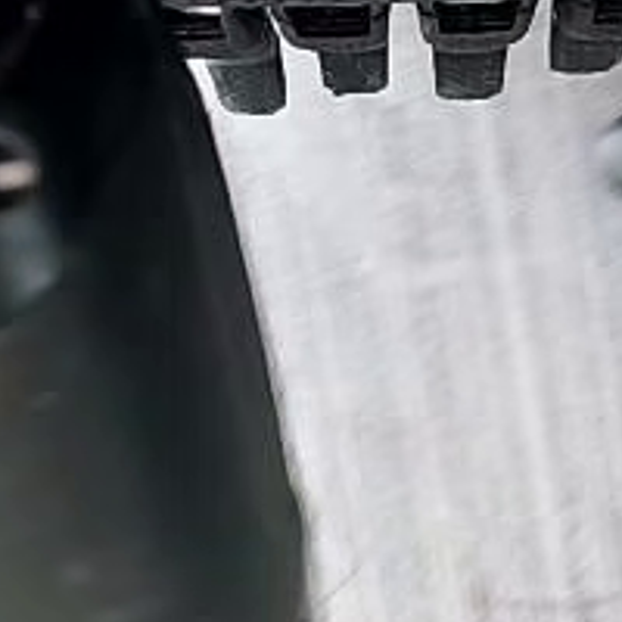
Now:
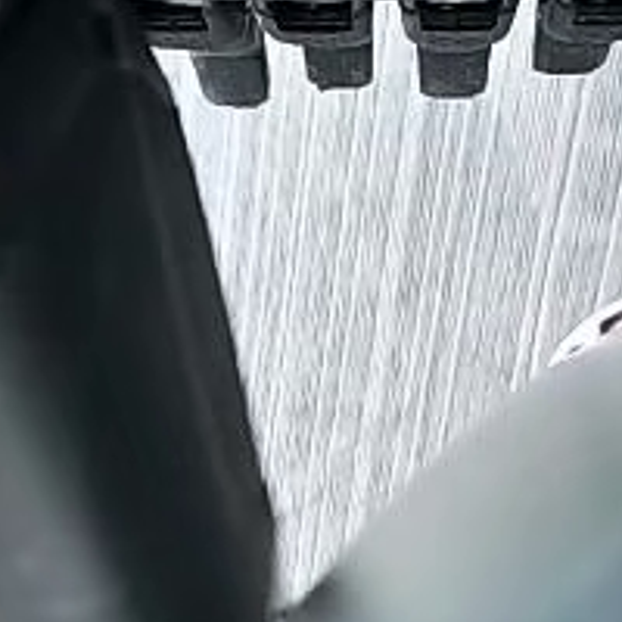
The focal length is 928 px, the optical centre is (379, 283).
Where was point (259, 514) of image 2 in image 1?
on the gripper
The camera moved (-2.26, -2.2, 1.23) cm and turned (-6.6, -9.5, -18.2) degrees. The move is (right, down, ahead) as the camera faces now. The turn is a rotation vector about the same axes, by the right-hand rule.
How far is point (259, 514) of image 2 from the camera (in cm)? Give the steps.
Same point in image 1: it moves with the camera, so can't triangulate
Depth ≈ 7.5 cm
